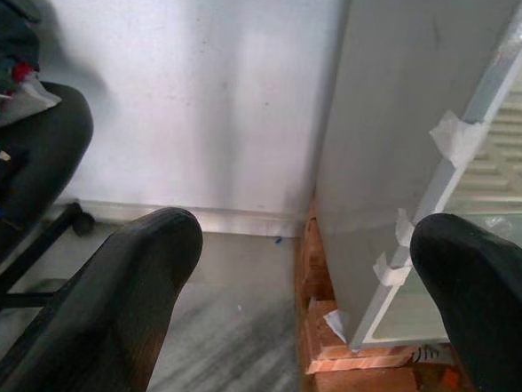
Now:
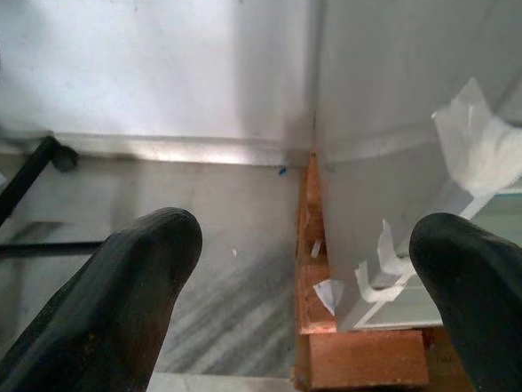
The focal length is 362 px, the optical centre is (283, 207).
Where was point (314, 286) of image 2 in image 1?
[324, 316]
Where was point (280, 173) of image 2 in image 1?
[276, 242]
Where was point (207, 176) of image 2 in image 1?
[212, 243]
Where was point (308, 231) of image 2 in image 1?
[306, 287]
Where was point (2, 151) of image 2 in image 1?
hidden
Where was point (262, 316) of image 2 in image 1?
[267, 364]
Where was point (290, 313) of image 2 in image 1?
[293, 361]
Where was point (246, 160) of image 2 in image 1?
[247, 230]
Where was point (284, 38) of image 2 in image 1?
[294, 131]
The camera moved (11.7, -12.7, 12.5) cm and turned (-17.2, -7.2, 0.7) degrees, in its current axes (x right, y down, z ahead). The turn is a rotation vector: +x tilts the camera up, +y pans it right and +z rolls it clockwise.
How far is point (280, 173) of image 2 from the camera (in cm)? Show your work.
Same point in image 1: (276, 242)
Lens distortion: small
With the camera's turn undone = (276, 242) rotated by (17.2, 7.2, -0.7) degrees = (322, 132)
Shift in x = 322 - 280 = 42 px
Pixels from centre = 322 - 283 = 39 px
Depth = (focal length * move right - pixels from centre * move ahead) / shift = (362 * 11.7 - 39 * 12.5) / 42 = (4235.4 - 487.5) / 42 = 3747.9 / 42 = 89.2 cm
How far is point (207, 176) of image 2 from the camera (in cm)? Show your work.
Same point in image 1: (212, 243)
Lens distortion: small
With the camera's turn undone = (212, 243) rotated by (17.2, 7.2, -0.7) degrees = (258, 134)
Shift in x = 258 - 207 = 51 px
Pixels from centre = 258 - 283 = -25 px
Depth = (focal length * move right - pixels from centre * move ahead) / shift = (362 * 11.7 - (-25) * 12.5) / 51 = (4235.4 - (-312.5)) / 51 = 4547.9 / 51 = 89.2 cm
